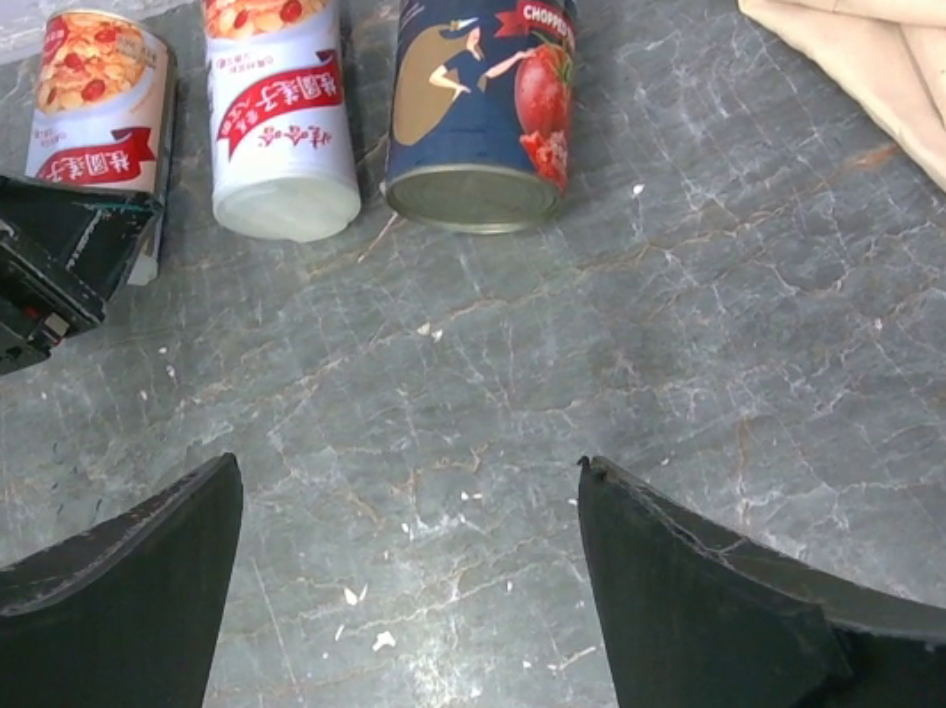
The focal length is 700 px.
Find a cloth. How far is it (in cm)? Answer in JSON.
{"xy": [898, 36], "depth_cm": 26.1}
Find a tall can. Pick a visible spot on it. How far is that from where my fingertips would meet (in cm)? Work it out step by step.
Where the fingertips would meet: pixel (406, 479), depth ~ 14.9 cm
Tall can: pixel (279, 119), depth ~ 28.8 cm
Forward = object depth - fingertip depth = 28.8 - 14.9 = 13.9 cm
Right of the fingertips ~ -5.5 cm
Down from the fingertips ~ -13.4 cm
Straight-line distance = sqrt(forward**2 + right**2 + down**2) = sqrt(13.9**2 + (-5.5)**2 + (-13.4)**2) = 20.1 cm
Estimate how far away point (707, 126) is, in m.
0.289
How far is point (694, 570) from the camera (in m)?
0.088
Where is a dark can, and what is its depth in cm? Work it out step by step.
Location: (483, 54)
Edge pixels: (394, 95), (571, 105)
Size in the image = sqrt((571 - 394)**2 + (105 - 95)**2) = 177 px
Actual size ~ 6.8 cm
Depth = focal length * actual size / size in the image = 700 * 6.8 / 177 = 26.9 cm
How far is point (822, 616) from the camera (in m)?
0.067
